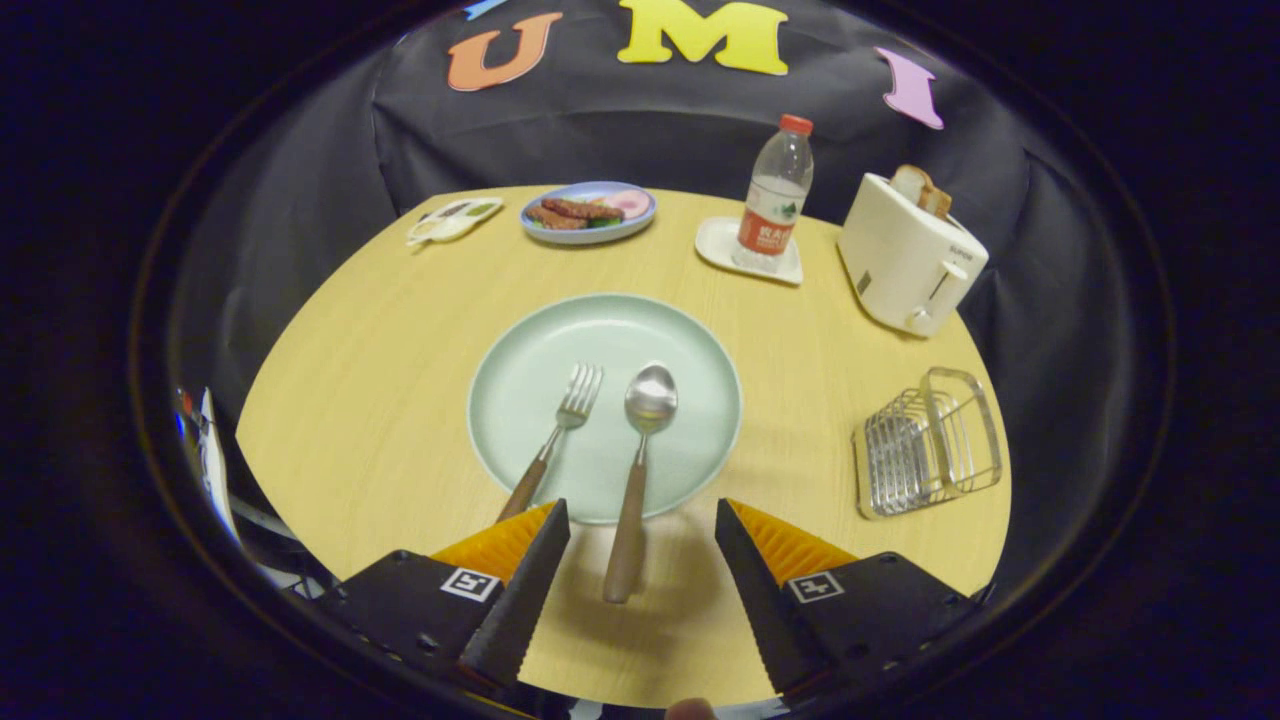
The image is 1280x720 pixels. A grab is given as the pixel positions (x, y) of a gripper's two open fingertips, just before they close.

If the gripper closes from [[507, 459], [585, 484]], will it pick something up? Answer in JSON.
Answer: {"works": true}

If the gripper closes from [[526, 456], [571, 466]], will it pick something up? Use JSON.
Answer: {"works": true}

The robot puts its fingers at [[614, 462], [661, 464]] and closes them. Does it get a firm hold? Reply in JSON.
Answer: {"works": true}

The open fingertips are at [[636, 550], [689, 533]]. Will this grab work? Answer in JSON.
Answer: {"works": false, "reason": "finger_hits_object"}

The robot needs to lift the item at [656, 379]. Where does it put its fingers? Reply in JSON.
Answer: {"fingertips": [[606, 453], [676, 463]]}

